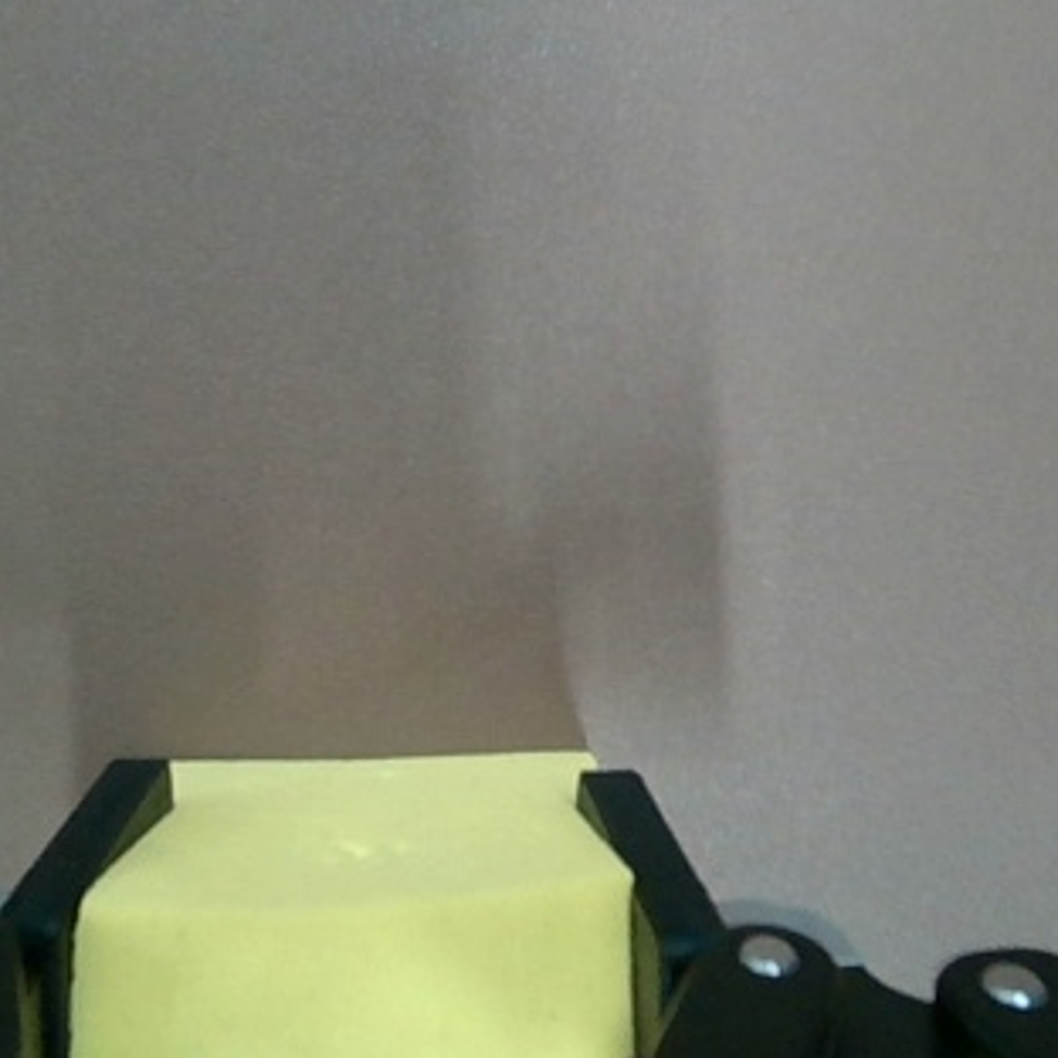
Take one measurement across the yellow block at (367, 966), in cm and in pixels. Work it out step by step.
True span: about 5.2 cm
Edge pixels: (76, 966), (629, 966)
Apparent span = 629 - 76 = 553 px
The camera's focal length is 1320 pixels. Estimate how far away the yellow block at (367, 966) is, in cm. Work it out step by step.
Depth = focal length * true span / apparent span = 1320 * 5.2 / 553 = 12.4 cm
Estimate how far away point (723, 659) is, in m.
0.184
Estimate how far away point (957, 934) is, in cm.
18.4
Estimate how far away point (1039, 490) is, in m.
0.187
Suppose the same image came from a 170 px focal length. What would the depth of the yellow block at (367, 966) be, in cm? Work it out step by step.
Depth = focal length * true span / apparent span = 170 * 5.2 / 553 = 1.6 cm
